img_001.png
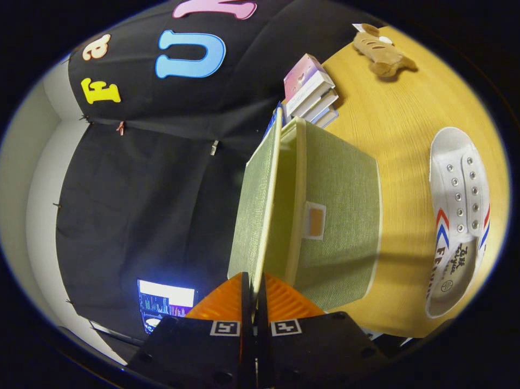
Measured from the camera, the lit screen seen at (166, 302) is 28.1 in away.
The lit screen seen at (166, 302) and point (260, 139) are 50.4 in apart.
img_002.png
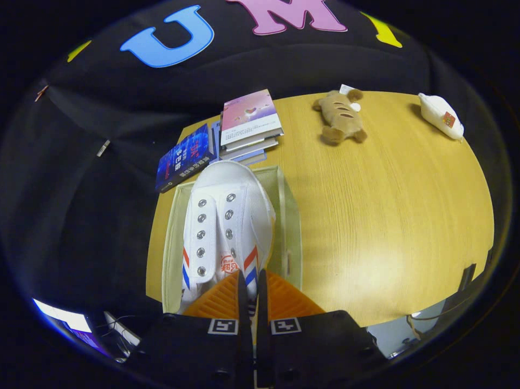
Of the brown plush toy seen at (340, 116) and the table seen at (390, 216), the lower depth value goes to the table.
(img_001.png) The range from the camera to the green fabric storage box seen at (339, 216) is 7.3 in.
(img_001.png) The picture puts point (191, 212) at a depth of 38.2 in.
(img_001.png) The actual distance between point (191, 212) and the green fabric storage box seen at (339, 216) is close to 36.5 in.
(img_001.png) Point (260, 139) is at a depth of 43.2 in.
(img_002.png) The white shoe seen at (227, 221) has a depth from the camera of 5.8 in.
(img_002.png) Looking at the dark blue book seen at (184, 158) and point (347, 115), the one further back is the dark blue book seen at (184, 158).
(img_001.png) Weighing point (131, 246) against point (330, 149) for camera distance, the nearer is point (330, 149).
